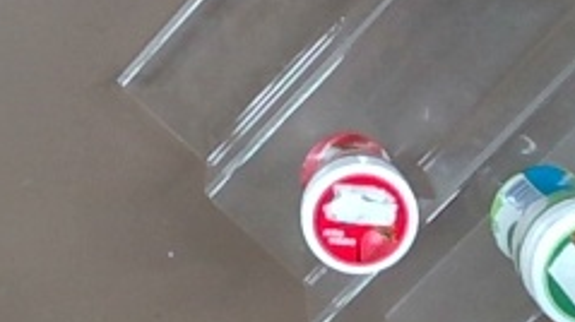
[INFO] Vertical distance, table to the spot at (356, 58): 3.4 inches
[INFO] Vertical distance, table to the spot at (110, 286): 0.0 inches
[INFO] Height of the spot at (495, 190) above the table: 5.7 inches
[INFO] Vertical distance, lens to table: 23.3 inches
